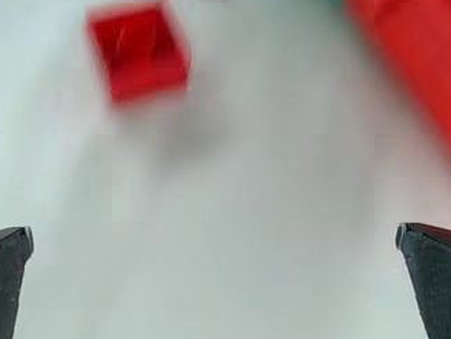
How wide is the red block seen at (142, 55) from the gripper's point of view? Approximately 1.3 in
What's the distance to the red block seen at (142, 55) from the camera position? Approximately 8.2 in
